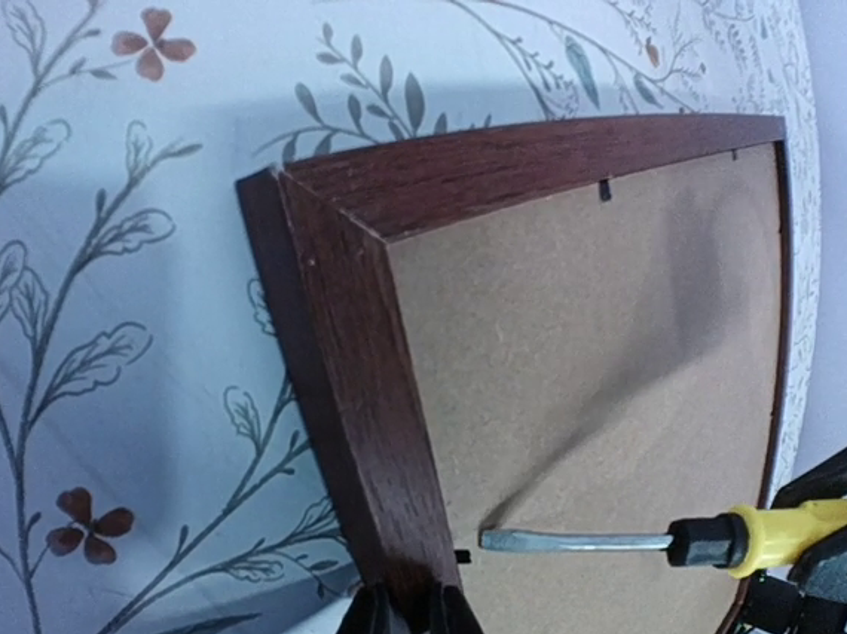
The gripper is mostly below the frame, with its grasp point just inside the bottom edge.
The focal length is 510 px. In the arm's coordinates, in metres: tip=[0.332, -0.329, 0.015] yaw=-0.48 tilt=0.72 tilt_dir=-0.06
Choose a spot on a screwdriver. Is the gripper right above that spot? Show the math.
Screwdriver: pixel (745, 541)
Going straight down, the gripper lands at: (374, 577)
Error right in the picture ≈ 0.067 m
Error up in the picture ≈ 0.003 m
Picture right, in the arm's axes = (cos(yaw), sin(yaw)) = (cos(-0.48), sin(-0.48)) = (0.887, -0.462)
Picture up, in the arm's axes = (-sin(yaw), cos(yaw)) = (0.462, 0.887)
Move = error right * picture right + error up * picture up = 0.067 * (0.887, -0.462) + 0.003 * (0.462, 0.887) = (0.061, -0.028) m
New position = tip + move = (0.332, -0.329) + (0.061, -0.028) = (0.393, -0.357) m
Distance to move = sqrt(0.061^2 + (-0.028)^2) = 0.067 m
Lined up (within 0.02 m)? 0.067 >= 0.02, so no
